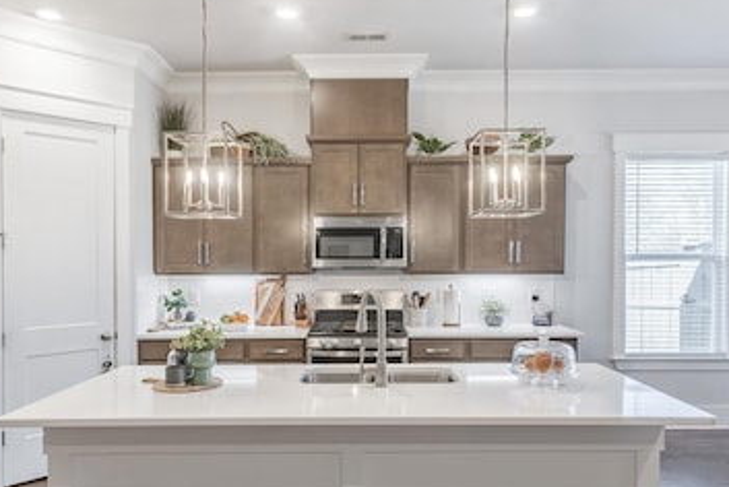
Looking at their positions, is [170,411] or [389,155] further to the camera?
[389,155]

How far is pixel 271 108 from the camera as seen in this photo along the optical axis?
585 cm

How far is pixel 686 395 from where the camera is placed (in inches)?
224

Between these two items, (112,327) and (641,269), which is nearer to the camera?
(112,327)

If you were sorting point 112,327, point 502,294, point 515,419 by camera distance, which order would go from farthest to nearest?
point 502,294 → point 112,327 → point 515,419

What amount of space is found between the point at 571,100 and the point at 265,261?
9.38 ft

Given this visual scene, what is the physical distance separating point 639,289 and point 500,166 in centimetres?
328

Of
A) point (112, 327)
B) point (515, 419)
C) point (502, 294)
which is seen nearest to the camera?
point (515, 419)

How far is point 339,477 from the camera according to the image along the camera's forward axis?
2627 millimetres

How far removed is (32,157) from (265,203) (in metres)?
1.71

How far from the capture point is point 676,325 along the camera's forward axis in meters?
5.74

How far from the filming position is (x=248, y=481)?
8.59 feet

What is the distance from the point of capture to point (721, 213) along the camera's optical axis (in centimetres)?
574

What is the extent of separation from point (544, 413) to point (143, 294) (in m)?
3.72

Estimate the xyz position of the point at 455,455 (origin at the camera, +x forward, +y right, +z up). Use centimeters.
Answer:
(263, 35, -82)

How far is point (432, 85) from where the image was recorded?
5819 millimetres

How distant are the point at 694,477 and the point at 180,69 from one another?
4.86 m

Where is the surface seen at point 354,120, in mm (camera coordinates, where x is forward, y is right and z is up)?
(5383, -78, 938)

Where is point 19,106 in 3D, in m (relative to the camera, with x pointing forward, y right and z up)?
(4.38, -2.16, 0.85)

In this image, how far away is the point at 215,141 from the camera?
9.72 feet

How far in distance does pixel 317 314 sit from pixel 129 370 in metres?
2.34

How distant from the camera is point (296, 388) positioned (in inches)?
113

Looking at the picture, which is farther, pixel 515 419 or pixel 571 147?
pixel 571 147
